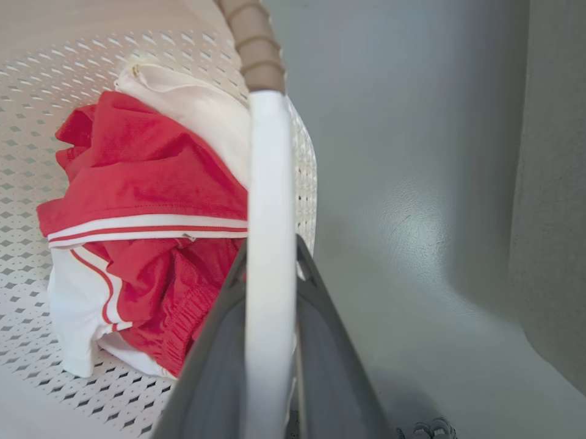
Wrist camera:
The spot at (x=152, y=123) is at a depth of 171 mm.
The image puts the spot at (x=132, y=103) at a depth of 174 mm.
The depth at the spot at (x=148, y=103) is 174 mm.
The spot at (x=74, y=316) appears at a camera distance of 180 mm.
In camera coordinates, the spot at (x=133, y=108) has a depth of 174 mm.
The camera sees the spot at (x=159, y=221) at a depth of 155 mm.
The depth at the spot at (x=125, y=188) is 156 mm.
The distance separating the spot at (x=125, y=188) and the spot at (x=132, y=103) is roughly 59 mm.
